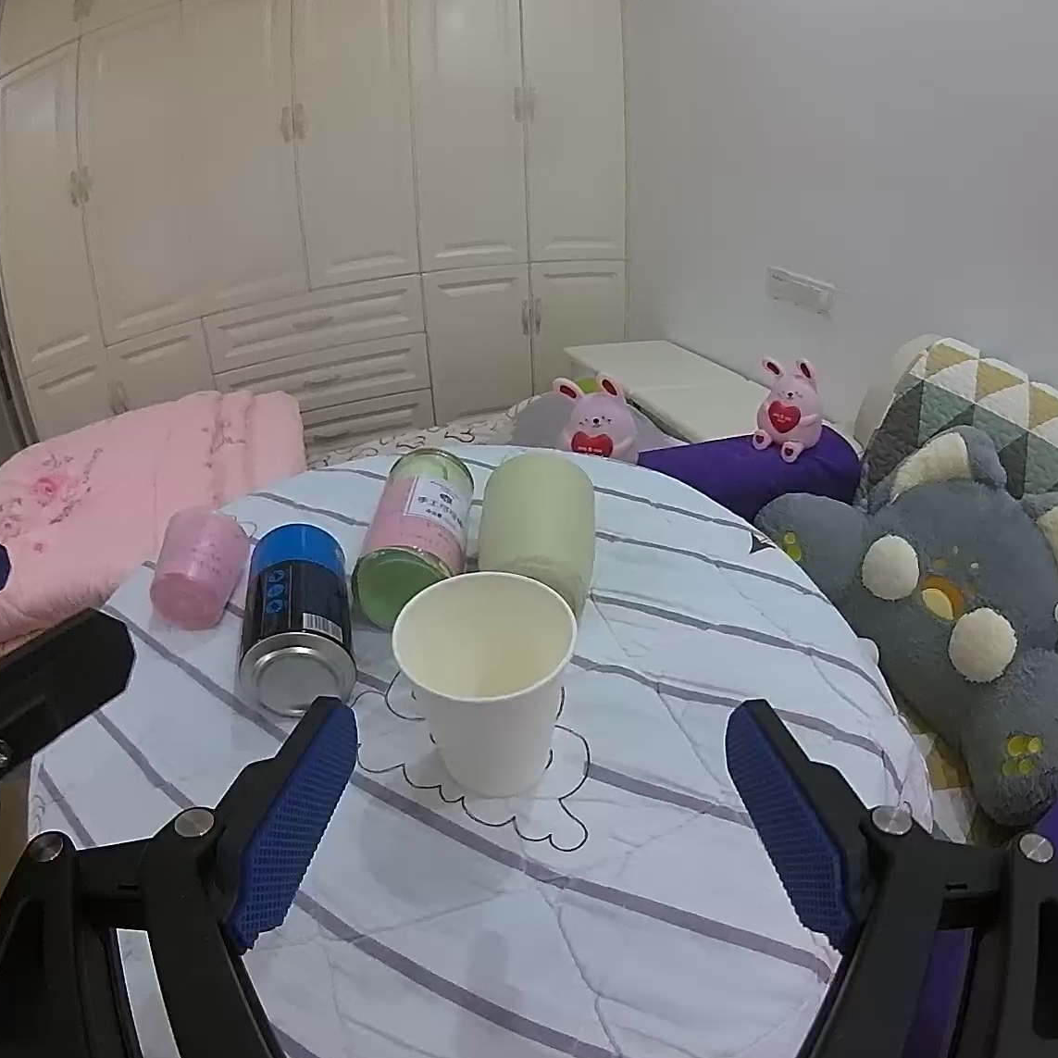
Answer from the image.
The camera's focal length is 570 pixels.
Making a collage where they overlap and the real depth order is kept, which of the grey plush at (973, 536) or the pale green cylinder at (536, 531) goes in front?
the pale green cylinder
Which direction, left or right as seen in the image, should the cup at (484, 644) be nudged to get it closer to the grey plush at (973, 536)?
right
If this photo were flipped top-to-bottom, on which side would the grey plush at (973, 536) appear, right or left?
right
